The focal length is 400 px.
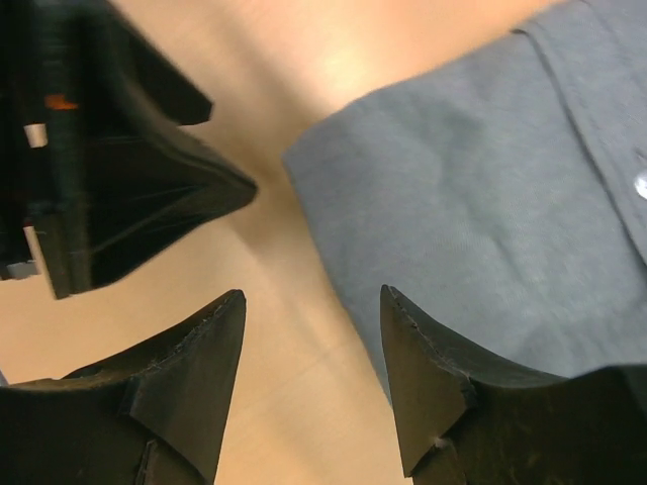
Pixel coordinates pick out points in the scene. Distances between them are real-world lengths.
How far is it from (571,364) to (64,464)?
18.2cm

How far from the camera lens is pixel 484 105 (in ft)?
0.544

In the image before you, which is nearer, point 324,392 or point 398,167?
point 398,167

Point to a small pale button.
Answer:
[642,184]

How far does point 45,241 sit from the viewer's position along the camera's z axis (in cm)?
10.4

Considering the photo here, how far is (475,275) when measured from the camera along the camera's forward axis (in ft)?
0.580

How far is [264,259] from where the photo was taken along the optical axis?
21.5cm

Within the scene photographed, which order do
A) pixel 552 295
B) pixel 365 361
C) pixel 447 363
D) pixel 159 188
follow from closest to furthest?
pixel 447 363
pixel 159 188
pixel 552 295
pixel 365 361

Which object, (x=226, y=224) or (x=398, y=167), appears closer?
(x=398, y=167)

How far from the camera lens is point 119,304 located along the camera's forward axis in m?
0.232

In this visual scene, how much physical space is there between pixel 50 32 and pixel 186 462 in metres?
0.087

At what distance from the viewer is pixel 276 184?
8.32 inches

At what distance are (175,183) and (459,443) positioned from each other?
117 mm

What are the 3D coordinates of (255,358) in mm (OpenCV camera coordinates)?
(-38, 62, 218)

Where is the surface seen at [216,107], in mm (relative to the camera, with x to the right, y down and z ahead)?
(-59, -75, 215)

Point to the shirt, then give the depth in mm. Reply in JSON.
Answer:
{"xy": [485, 202], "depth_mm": 171}

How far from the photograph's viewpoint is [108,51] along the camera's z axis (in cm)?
7.4

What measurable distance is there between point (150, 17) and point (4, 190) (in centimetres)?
15.2

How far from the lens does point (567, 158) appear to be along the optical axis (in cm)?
15.9
